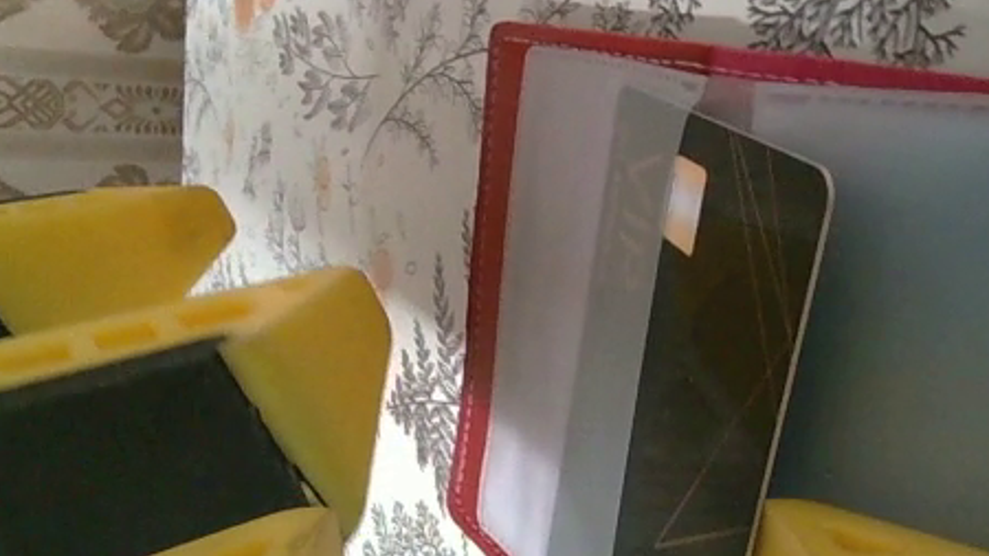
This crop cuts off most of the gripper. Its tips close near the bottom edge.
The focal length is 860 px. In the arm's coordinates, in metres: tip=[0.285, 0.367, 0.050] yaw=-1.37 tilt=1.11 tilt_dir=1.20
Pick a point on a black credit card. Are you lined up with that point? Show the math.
Black credit card: at (721, 418)
Spot straight below the gripper: (702, 513)
Gap right in the picture ≈ 0.005 m
Gap up in the picture ≈ 0.012 m
Picture right, in the arm's axes = (cos(yaw), sin(yaw)) = (cos(-1.37), sin(-1.37)) = (0.199, -0.980)
Picture up, in the arm's axes = (-sin(yaw), cos(yaw)) = (0.980, 0.199)
Move = gap right · picture right + gap up · picture up = 0.005 · (0.199, -0.980) + 0.012 · (0.980, 0.199) = (0.013, -0.003) m
New position = tip + move = (0.285, 0.367) + (0.013, -0.003) = (0.298, 0.364) m
Length of the move = √(0.013² + (-0.003)²) = 0.013 m
Lined up (within 0.02 m)? 0.013 < 0.02, so yes
